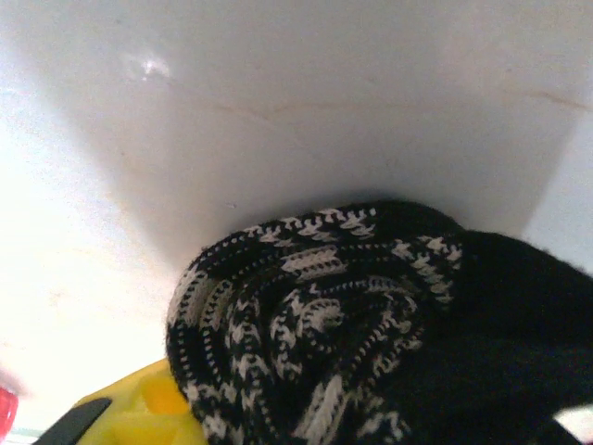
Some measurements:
[request] Report the point-to-point distance between pixel (271,197) and pixel (233,342). Measure in centimeters. Format: JSON
[reply] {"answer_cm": 2.7}
[request] What depth would a depth sensor at the camera report for the black sock located at (306,315) (centimeters)? Format: JSON
[reply] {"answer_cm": 6.5}
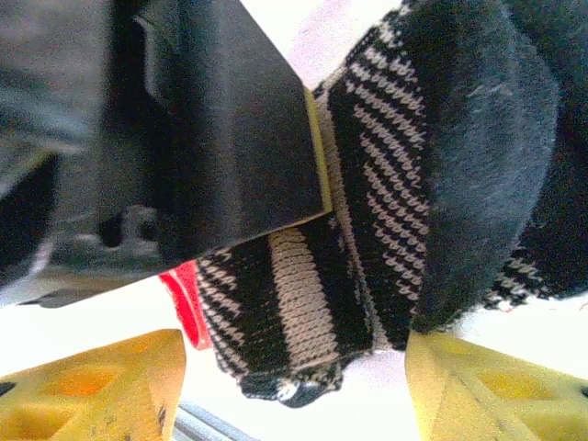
[request] Report the point-to-point distance between the black sock located at (367,175) and pixel (388,70). Measure in centimeters. Format: JSON
[reply] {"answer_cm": 2.8}
[request] What depth would a depth sensor at the camera report for pixel (193,287) (centimeters)? Format: JSON
[reply] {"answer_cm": 18.1}
